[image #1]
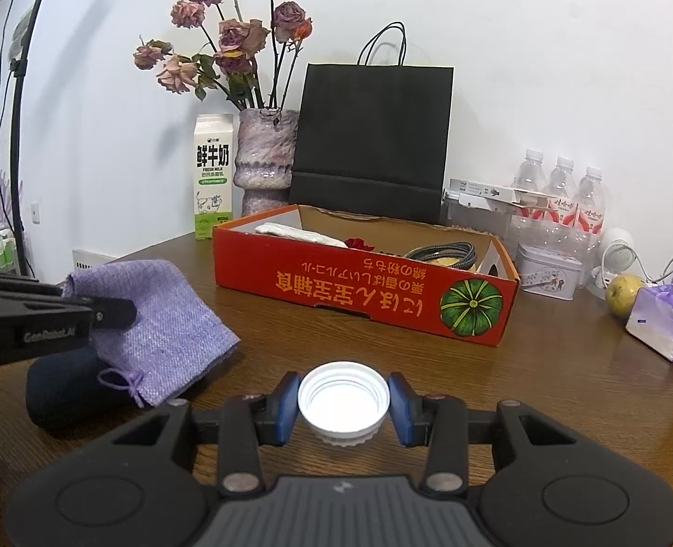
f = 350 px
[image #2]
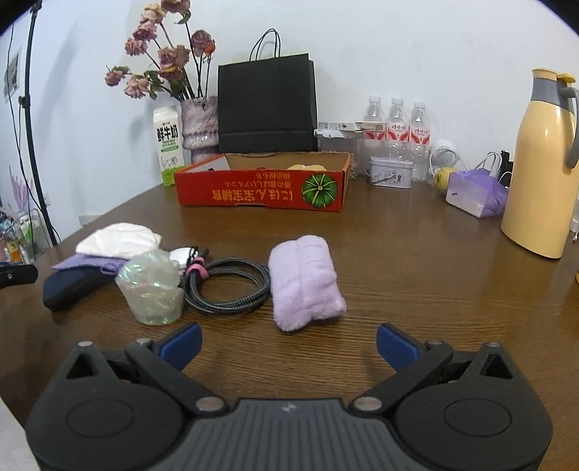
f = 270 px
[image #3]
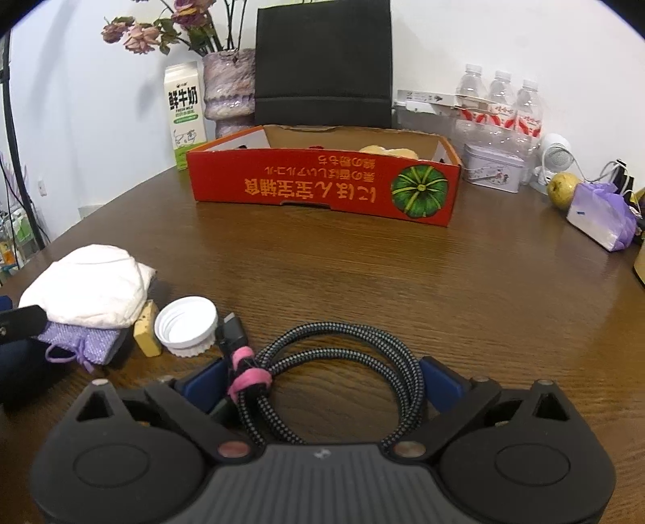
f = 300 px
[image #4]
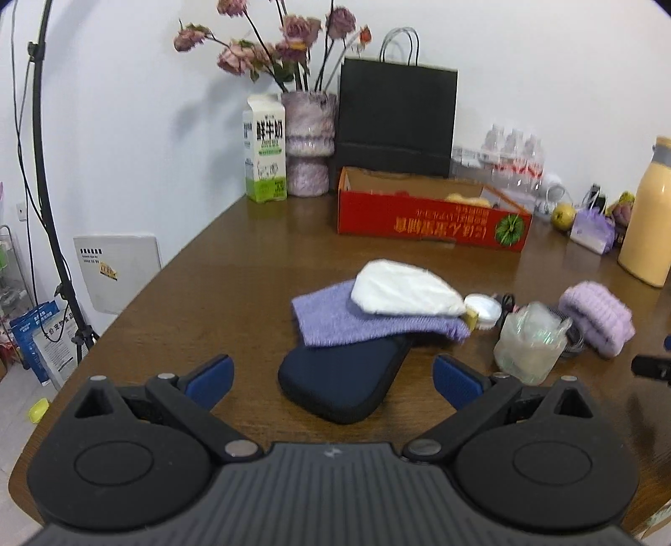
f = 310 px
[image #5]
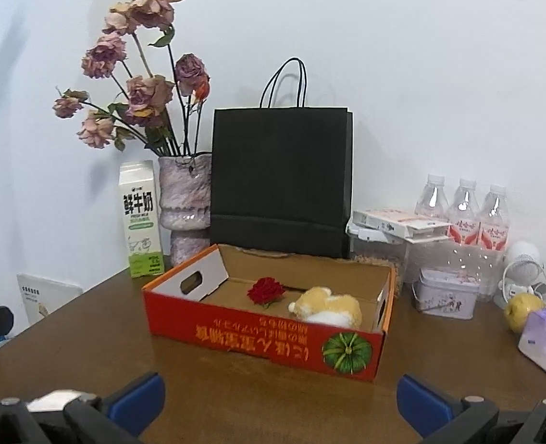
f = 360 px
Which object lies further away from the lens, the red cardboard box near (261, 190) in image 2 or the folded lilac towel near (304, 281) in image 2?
the red cardboard box
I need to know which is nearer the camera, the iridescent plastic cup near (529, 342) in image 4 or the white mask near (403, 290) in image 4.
the iridescent plastic cup
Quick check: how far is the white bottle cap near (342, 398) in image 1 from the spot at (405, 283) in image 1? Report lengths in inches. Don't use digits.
eight inches
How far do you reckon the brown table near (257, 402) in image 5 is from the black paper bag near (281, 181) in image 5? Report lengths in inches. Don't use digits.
fifteen inches
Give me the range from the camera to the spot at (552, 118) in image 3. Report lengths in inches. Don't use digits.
sixteen inches
